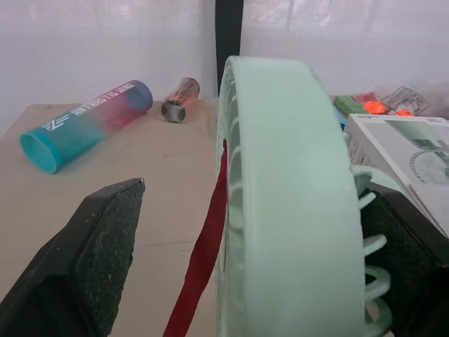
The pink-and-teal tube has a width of 6.2 cm.
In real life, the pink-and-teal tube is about 22.8 cm long.
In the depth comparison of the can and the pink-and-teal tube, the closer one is the pink-and-teal tube.
